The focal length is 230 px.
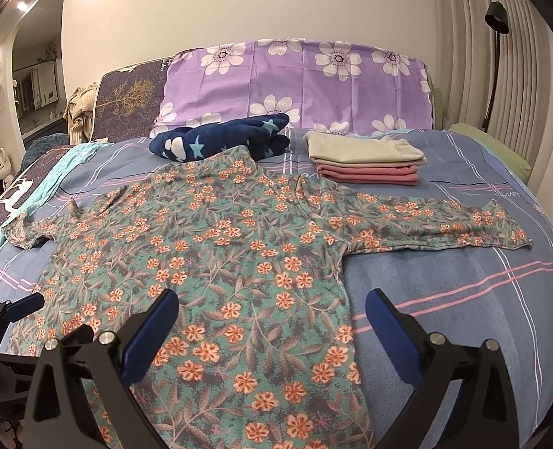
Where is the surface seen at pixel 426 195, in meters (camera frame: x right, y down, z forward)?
(0.263, -0.051, 0.338)

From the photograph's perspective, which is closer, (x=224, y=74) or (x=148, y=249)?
(x=148, y=249)

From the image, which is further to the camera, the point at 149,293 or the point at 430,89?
the point at 430,89

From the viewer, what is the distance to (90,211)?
0.335 m

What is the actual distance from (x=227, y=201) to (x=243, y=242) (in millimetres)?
101

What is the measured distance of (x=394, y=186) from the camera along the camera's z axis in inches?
14.48

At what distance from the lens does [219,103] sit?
94.7 cm

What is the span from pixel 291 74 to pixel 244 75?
0.221 meters

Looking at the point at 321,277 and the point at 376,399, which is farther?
the point at 321,277

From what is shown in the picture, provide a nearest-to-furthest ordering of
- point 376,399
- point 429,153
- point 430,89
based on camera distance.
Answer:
point 376,399 → point 429,153 → point 430,89

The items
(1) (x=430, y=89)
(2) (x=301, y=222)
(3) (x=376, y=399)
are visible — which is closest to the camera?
(3) (x=376, y=399)

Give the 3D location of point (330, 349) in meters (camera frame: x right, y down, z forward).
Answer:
(0.046, 0.105, 0.168)

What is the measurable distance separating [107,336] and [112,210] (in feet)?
1.215

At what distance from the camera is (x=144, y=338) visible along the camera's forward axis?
70 mm

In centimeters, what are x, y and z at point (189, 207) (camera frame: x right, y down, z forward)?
(-13.3, -2.5, 33.2)

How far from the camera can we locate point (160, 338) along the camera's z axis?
0.083 meters

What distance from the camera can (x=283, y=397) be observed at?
5.34 inches

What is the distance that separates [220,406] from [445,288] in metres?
0.251

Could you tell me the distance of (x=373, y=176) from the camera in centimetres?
36.8

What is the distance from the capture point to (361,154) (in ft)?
1.228

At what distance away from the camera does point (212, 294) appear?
21.5 centimetres

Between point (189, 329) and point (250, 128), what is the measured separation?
40.2cm

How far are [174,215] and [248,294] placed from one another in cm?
18.0
